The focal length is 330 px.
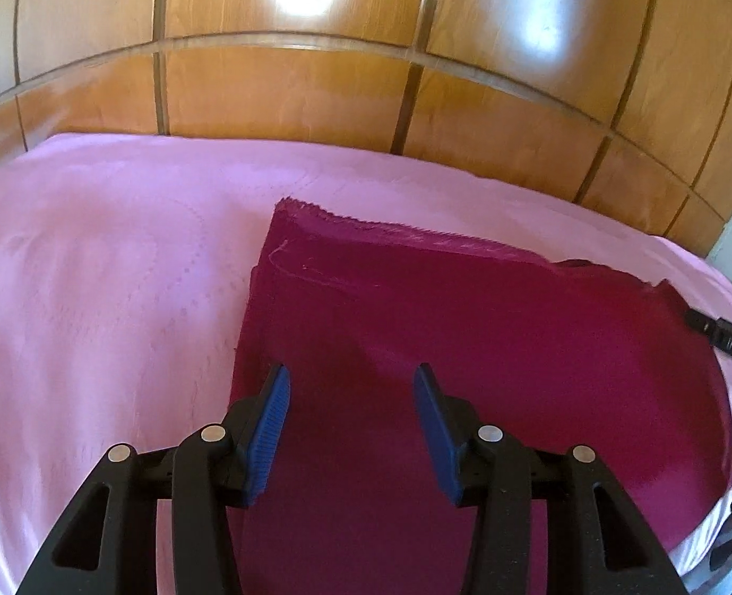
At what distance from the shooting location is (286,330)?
0.502 ft

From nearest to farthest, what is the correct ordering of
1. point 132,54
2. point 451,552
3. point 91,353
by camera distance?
point 451,552 < point 91,353 < point 132,54

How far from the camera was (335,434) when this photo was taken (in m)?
0.13

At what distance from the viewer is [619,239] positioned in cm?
40.7

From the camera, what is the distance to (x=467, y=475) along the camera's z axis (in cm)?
6.8

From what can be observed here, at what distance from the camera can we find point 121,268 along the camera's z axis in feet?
0.61

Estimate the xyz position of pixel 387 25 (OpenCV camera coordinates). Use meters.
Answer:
(0.032, -0.353, 0.313)

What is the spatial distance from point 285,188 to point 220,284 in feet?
0.46

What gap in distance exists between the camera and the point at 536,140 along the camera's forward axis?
0.42 meters

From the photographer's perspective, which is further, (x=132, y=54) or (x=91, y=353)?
(x=132, y=54)

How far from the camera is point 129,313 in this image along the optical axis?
16.4 cm

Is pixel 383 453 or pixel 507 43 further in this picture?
pixel 507 43

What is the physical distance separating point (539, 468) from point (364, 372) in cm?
9.2

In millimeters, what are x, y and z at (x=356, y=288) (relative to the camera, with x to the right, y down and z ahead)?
(-5, -5, 175)

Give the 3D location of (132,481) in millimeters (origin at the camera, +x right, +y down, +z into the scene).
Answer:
(-56, 45, 54)

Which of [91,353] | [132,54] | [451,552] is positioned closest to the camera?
[451,552]

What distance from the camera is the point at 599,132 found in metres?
0.40

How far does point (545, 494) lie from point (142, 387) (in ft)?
0.59

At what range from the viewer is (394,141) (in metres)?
0.44

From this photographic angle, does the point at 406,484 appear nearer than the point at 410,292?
Yes

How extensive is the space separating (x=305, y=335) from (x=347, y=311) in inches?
1.01

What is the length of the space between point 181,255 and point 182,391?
108mm

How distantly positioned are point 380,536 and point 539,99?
0.54 meters
